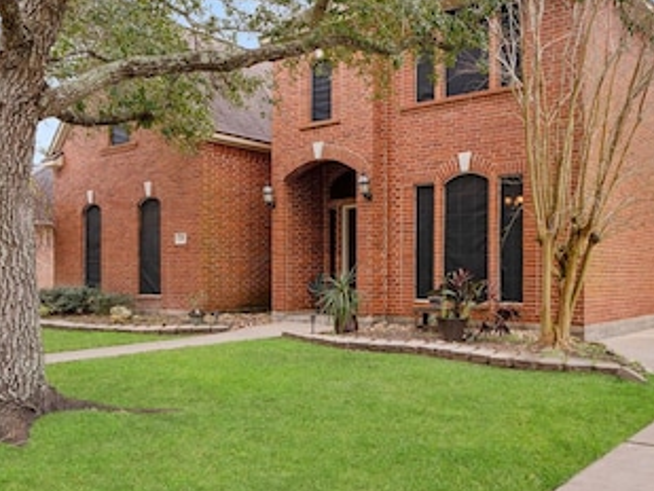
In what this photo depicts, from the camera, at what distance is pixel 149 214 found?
15897 mm

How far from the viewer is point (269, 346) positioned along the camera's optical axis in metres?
9.38

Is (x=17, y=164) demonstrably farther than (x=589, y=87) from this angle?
No

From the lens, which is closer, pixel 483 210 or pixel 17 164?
pixel 17 164

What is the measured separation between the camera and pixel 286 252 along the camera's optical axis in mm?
13495

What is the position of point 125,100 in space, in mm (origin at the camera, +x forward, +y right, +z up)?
(8849, -2360, 1727)

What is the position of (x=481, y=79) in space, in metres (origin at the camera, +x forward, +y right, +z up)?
(10.80, 2.58, 2.72)

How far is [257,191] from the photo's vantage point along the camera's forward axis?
15.6 metres

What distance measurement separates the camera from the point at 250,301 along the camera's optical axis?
15349mm

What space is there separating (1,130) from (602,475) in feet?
15.7

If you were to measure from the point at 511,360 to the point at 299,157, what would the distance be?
7.18 meters

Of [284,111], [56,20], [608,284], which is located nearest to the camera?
[56,20]

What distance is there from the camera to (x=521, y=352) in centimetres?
754

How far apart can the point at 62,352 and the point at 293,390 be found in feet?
16.0

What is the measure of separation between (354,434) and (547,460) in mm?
1333

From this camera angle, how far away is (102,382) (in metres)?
6.95

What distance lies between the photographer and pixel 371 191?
1180 centimetres

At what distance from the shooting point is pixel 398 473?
3.63m

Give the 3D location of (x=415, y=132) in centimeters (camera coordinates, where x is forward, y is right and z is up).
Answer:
(1147, 159, 194)

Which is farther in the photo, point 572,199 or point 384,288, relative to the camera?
point 384,288

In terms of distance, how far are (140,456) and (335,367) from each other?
3345 mm

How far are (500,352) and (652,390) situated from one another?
81.4 inches

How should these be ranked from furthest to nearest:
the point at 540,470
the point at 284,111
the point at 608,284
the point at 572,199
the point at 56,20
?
the point at 284,111 → the point at 608,284 → the point at 572,199 → the point at 56,20 → the point at 540,470
